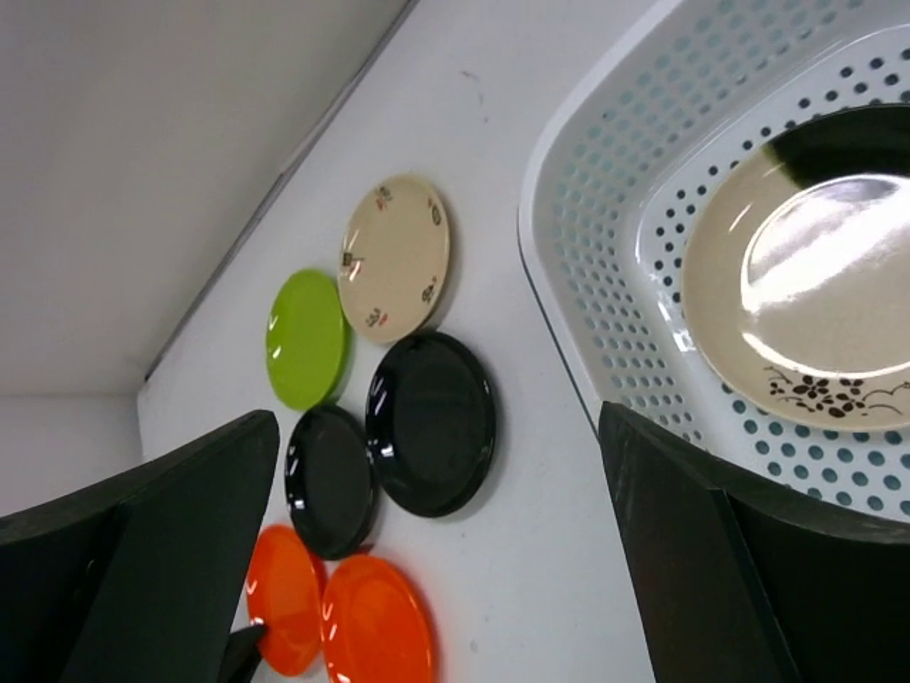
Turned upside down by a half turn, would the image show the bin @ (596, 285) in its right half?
no
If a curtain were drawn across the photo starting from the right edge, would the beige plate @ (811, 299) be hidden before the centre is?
yes
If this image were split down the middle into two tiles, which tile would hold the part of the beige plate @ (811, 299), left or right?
right
